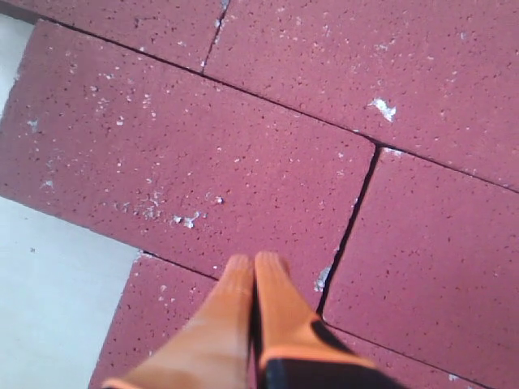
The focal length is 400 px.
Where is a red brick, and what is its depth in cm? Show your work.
Pixel: (195, 141)
Endpoints: (145, 249), (208, 80)
Span in pixels = sqrt((208 - 145)**2 + (249 - 80)**2) = 180 px
Real span ~ 11.8 cm
Distance from the camera = focal length * real span / span in pixels = 400 * 11.8 / 180 = 26.2 cm
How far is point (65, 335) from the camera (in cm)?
31.4
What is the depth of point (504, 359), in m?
0.249
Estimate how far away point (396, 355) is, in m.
0.252
